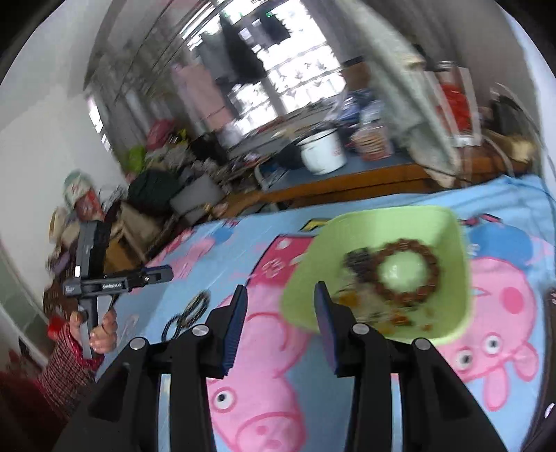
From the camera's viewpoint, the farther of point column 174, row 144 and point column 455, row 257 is point column 174, row 144.
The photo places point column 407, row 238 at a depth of 23.8 centimetres.
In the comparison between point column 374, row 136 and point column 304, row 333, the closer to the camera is point column 304, row 333.
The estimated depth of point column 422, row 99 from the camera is 23.4 centimetres.
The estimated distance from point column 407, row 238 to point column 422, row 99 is 23.3 centimetres.
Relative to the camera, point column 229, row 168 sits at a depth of 190.8 centimetres.
